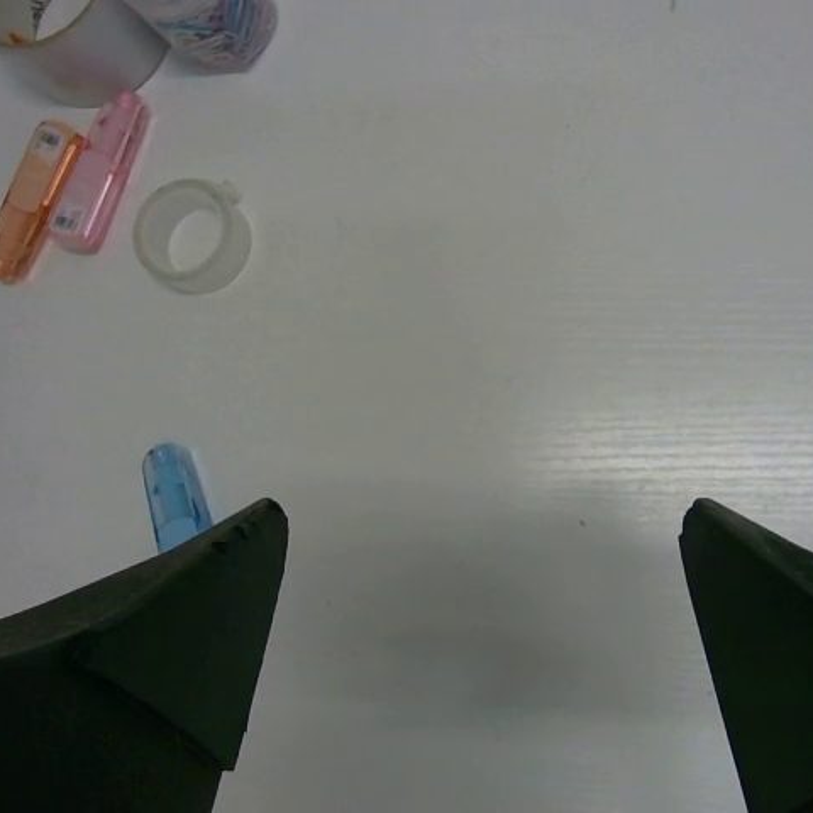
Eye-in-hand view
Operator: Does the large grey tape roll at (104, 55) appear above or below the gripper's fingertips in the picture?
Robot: The large grey tape roll at (104, 55) appears above the gripper's fingertips in the picture.
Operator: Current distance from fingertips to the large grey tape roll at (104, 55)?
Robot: It's 313 mm.
